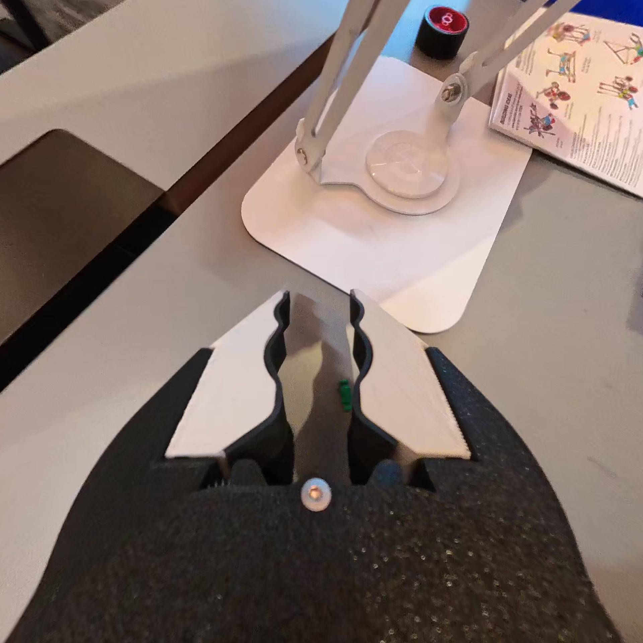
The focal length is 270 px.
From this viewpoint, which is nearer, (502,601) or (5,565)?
(502,601)

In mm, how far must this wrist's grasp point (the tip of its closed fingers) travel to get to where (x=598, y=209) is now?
252

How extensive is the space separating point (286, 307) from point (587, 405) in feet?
0.667

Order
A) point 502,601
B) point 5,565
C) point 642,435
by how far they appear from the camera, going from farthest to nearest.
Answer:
point 642,435, point 5,565, point 502,601

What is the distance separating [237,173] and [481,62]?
0.191 metres

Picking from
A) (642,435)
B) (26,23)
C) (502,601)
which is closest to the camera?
(502,601)

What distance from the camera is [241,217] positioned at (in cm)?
18.7

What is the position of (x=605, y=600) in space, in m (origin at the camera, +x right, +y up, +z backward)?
(0.151, -0.148, -0.144)

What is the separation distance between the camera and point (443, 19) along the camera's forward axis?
0.807 ft

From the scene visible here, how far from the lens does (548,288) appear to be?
19.6 centimetres

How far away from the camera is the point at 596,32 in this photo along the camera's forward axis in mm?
263

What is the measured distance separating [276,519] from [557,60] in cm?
42.4

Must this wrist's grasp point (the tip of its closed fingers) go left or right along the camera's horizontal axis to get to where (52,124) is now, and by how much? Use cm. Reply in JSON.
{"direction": "left", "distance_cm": 19.2}

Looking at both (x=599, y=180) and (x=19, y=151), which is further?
(x=599, y=180)

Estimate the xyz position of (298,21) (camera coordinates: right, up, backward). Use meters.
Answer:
(-0.021, 0.280, -0.252)

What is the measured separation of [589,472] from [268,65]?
379mm

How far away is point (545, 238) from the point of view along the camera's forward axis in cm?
20.9

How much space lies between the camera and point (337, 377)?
0.533 ft

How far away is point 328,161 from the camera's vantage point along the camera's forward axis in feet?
0.659

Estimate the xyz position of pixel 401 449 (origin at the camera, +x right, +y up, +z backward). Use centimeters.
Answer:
(1.9, -3.0, -6.3)

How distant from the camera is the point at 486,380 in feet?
0.564

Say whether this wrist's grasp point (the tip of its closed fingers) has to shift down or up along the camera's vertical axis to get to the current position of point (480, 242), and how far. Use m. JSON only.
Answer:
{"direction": "up", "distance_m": 0.043}

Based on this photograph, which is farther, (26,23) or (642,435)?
(26,23)

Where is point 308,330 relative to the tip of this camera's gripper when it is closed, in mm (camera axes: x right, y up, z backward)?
(-8, -21, -17)

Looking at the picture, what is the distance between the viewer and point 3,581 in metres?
0.121

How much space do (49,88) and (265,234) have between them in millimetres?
202

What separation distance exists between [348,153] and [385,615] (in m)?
0.238
